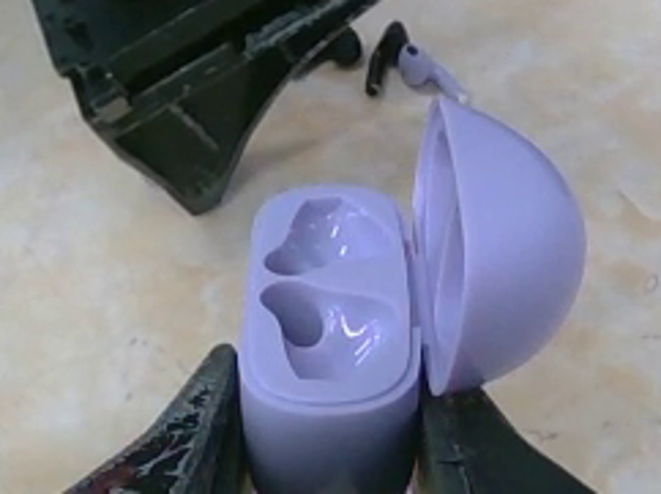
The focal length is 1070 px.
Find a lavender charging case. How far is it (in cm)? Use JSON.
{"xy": [370, 309], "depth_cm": 12.5}
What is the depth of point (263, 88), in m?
0.353
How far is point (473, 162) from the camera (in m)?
0.121
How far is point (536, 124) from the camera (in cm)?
41.1
